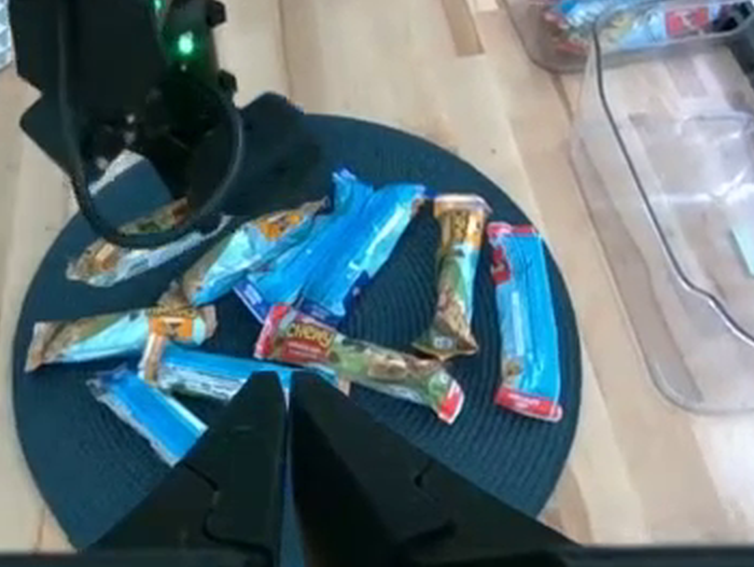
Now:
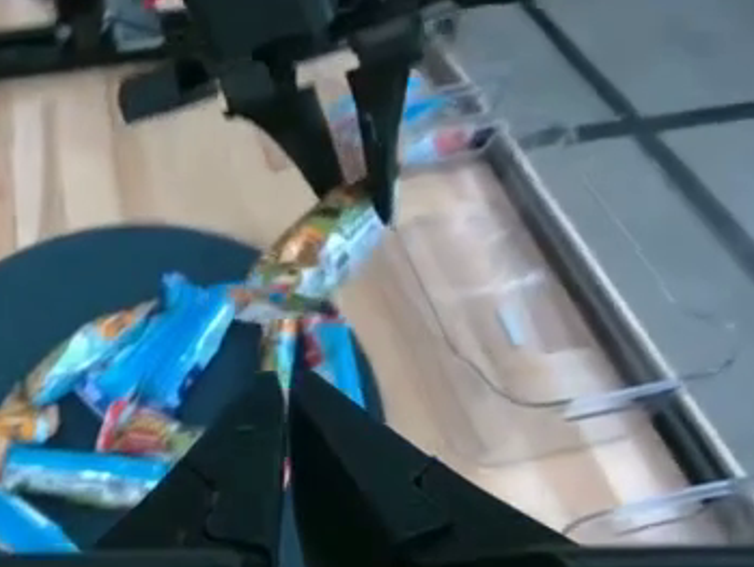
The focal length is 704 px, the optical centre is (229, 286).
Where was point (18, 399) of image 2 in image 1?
[175, 297]
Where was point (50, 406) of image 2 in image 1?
[208, 306]
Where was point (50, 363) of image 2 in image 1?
[209, 261]
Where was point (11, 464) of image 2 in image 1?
[167, 363]
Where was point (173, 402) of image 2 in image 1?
[337, 311]
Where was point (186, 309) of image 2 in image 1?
[356, 211]
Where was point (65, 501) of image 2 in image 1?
[221, 405]
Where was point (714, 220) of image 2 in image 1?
out of view
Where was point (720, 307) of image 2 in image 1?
out of view
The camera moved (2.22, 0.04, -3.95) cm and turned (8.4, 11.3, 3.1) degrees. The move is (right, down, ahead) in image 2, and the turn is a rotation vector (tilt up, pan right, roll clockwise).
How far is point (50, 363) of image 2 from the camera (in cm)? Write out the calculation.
Match in image 1: (209, 261)
Lens distortion: small
Without the rotation = (209, 261) rotated by (-8.4, -11.3, -3.1) degrees = (68, 371)
Disparity in x = 68 - 50 = 18 px
Pixels from centre = 68 - 229 = -161 px
Depth = (focal length × move right - pixels from centre × move ahead) / disparity = (704 × 2.22 - (-161) × (-3.95)) / 18 = (1562.88 - 635.95) / 18 = 926.93 / 18 = 51.5 cm
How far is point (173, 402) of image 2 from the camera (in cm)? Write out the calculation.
Match in image 1: (337, 311)
Lens distortion: small
Without the rotation = (337, 311) rotated by (-8.4, -11.3, -3.1) degrees = (202, 413)
Disparity in x = 202 - 173 = 29 px
Pixels from centre = 202 - 229 = -27 px
Depth = (focal length × move right - pixels from centre × move ahead) / disparity = (704 × 2.22 - (-27) × (-3.95)) / 29 = (1562.88 - 106.65) / 29 = 1456.23 / 29 = 50.2 cm
